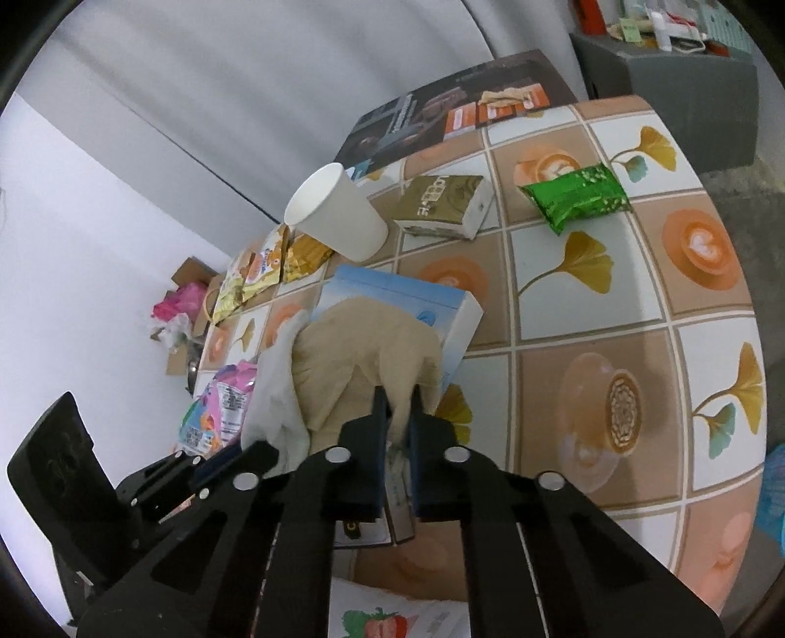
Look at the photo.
Q: After turning the printed photo 360 degrees, which side of the green foil wrapper is the white paper cup on, left or right?
[A] right [B] left
A: B
Q: Does nudging the white paper cup on its left side, as the camera sees it, move it closer or farther, relative to the green foil wrapper?
[A] farther [B] closer
A: B
